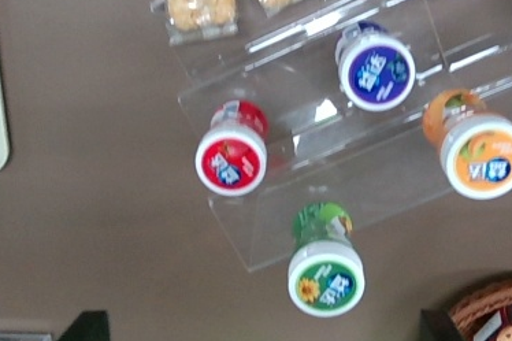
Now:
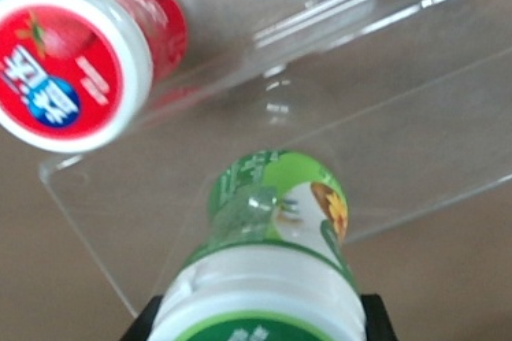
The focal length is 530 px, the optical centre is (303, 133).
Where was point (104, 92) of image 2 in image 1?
[251, 171]
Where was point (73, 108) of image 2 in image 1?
[237, 177]
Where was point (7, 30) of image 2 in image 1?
[213, 147]
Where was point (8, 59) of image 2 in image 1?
[213, 158]
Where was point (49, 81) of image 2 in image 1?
[229, 166]
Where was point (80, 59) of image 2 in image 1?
[242, 158]
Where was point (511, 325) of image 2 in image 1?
[444, 280]
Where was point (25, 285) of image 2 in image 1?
[141, 263]
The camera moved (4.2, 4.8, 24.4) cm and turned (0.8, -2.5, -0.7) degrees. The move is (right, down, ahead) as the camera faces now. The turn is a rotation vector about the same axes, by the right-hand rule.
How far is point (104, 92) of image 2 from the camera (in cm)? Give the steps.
Same point in image 1: (251, 171)
Lens distortion: small
Corrected for the turn = (251, 171) rotated by (-0.8, 2.5, 0.7) degrees = (274, 178)
Shift in x = 274 - 104 = 170 px
Pixels from centre = 274 - 303 = -29 px
Depth = (focal length * move right - pixels from centre * move ahead) / shift = (530 * 4.2 - (-29) * 24.4) / 170 = (2226 - (-707.6)) / 170 = 2933.6 / 170 = 17.3 cm
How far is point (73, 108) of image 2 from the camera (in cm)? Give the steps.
Same point in image 1: (237, 177)
Lens distortion: small
Corrected for the turn = (237, 177) rotated by (-0.8, 2.5, 0.7) degrees = (260, 184)
Shift in x = 260 - 73 = 187 px
Pixels from centre = 260 - 303 = -43 px
Depth = (focal length * move right - pixels from centre * move ahead) / shift = (530 * 4.2 - (-43) * 24.4) / 187 = (2226 - (-1049.2)) / 187 = 3275.2 / 187 = 17.5 cm
